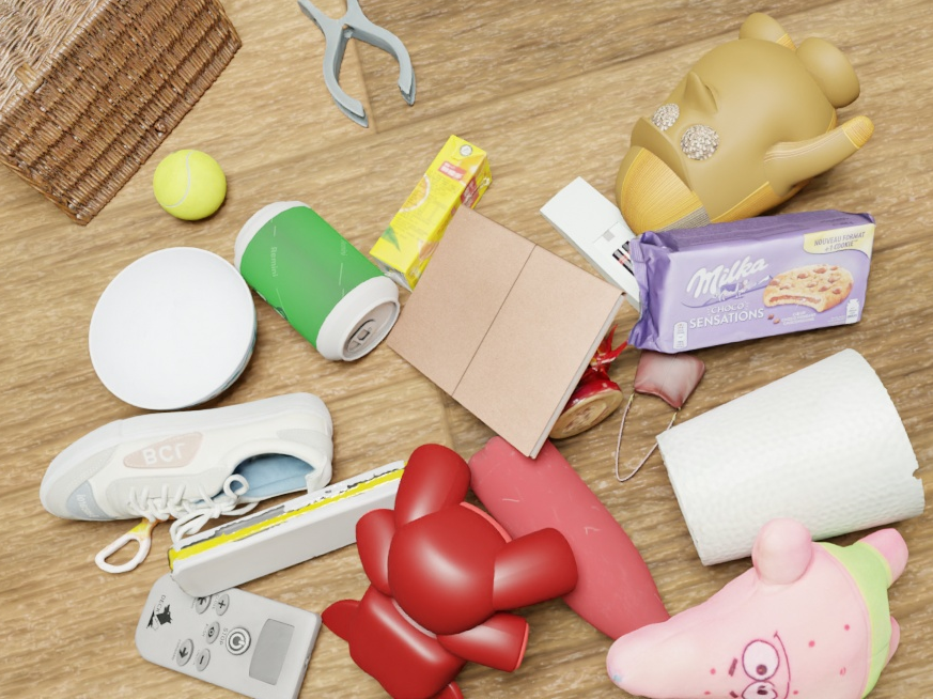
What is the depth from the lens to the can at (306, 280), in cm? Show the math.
Edges: (250, 217), (381, 342)
Real span parallel to the image plane ≈ 15.9 cm
Span in the image = √((381 - 250)² + (342 - 217)²) = 181 px
Focal length ≈ 980 px
Depth = focal length · real span / span in the image = 980 · 15.9 / 181 = 86.1 cm
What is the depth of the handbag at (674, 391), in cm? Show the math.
Edges: (668, 354), (625, 482)
Real span parallel to the image plane ≈ 11.2 cm
Span in the image = √((668 - 625)² + (482 - 354)²) = 135 px
Depth = focal length · real span / span in the image = 980 · 11.2 / 135 = 81.3 cm
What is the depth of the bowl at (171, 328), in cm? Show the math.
Edges: (88, 328), (257, 328)
Real span parallel to the image plane ≈ 14.8 cm
Span in the image = 257 - 88 = 169 px
Depth = focal length · real span / span in the image = 980 · 14.8 / 169 = 85.8 cm
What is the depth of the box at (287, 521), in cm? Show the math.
Edges: (172, 577), (396, 494)
Real span parallel to the image plane ≈ 19.3 cm
Span in the image = √((396 - 172)² + (577 - 494)²) = 239 px
Depth = focal length · real span / span in the image = 980 · 19.3 / 239 = 79.1 cm
